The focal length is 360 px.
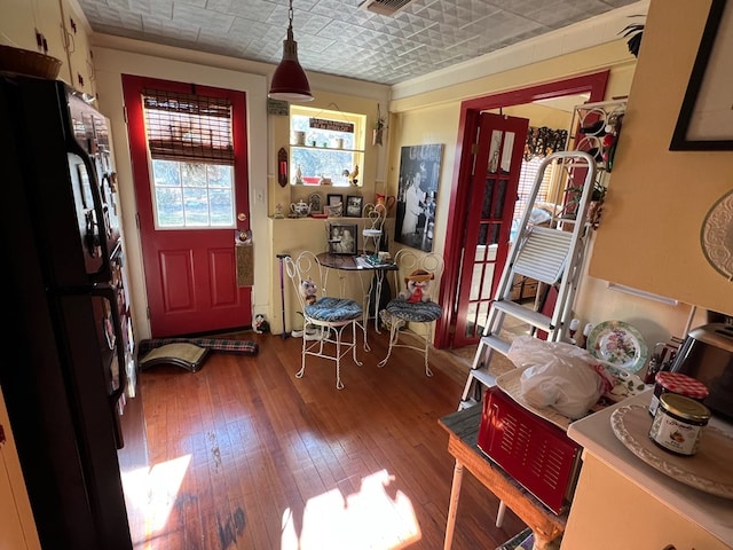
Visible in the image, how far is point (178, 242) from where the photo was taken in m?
3.02

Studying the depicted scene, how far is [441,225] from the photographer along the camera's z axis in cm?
316

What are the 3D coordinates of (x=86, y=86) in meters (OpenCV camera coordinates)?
(-1.70, -1.14, 2.18)

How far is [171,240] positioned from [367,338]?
1.94 m

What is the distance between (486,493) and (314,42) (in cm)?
289

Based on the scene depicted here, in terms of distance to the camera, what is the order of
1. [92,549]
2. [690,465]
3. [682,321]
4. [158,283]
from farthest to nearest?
1. [158,283]
2. [682,321]
3. [92,549]
4. [690,465]

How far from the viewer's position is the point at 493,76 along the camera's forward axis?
2.47 metres

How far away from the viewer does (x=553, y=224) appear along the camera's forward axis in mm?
2064

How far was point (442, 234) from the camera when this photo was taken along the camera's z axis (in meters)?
3.15

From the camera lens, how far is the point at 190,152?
288 centimetres

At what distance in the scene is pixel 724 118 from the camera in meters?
0.65

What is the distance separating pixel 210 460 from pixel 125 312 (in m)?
0.99

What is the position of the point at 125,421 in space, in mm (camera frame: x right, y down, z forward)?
(-1379, 835, 2053)

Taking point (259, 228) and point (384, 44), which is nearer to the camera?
point (384, 44)

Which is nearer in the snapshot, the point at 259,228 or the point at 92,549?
the point at 92,549

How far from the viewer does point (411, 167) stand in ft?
11.2

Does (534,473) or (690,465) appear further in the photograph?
(534,473)

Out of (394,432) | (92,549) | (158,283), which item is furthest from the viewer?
(158,283)

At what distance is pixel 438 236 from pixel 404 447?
5.89 feet

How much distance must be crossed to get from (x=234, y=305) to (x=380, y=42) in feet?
8.08

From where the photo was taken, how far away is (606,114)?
1.70 m

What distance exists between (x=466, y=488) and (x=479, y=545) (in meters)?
0.32

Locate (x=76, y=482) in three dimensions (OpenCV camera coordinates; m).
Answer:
(-0.93, 0.67, 1.15)
